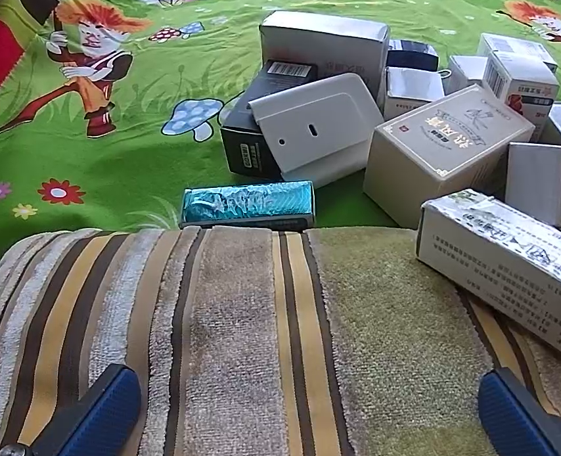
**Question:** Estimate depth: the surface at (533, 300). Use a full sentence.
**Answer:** The surface at (533, 300) is at a depth of 11.0 centimetres.

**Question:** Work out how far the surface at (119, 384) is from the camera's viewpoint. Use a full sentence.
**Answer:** From the lens, the surface at (119, 384) is about 9.6 centimetres away.

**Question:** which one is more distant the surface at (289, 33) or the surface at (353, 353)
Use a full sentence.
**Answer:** Depth comparison of the surface at (289, 33) and the surface at (353, 353): the farther is the surface at (289, 33).

